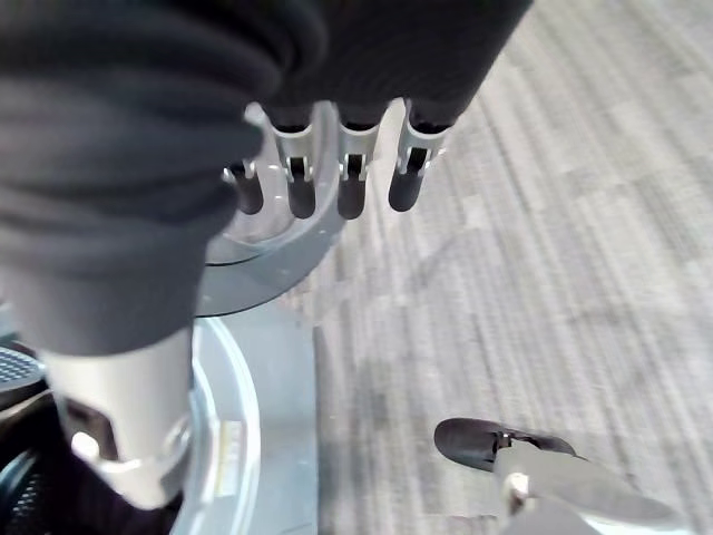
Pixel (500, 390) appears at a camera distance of fifty-eight centimetres.
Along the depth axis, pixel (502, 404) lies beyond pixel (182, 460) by forty-eight centimetres.
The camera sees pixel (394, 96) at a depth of eight centimetres.
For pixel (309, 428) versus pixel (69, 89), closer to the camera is pixel (69, 89).
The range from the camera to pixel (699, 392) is forty-nine centimetres.
